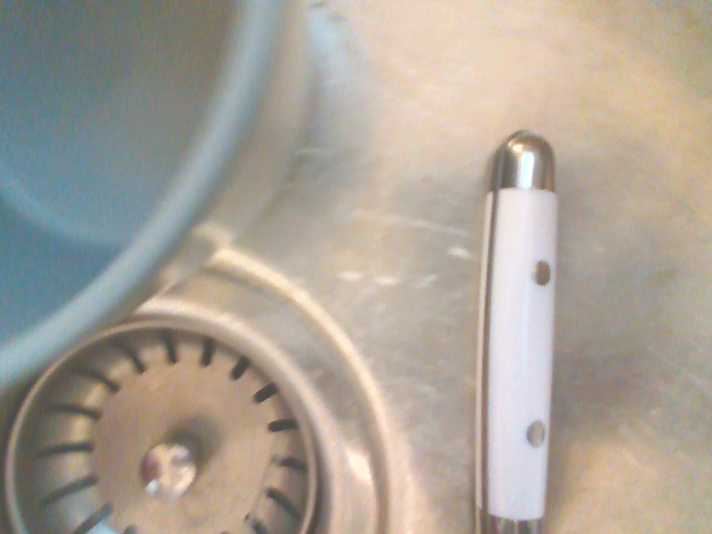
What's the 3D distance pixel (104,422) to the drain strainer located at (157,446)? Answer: ~16 mm
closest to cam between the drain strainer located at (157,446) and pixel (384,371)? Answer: pixel (384,371)
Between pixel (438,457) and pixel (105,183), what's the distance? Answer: ~101 mm
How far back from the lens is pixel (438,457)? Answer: ~160 mm
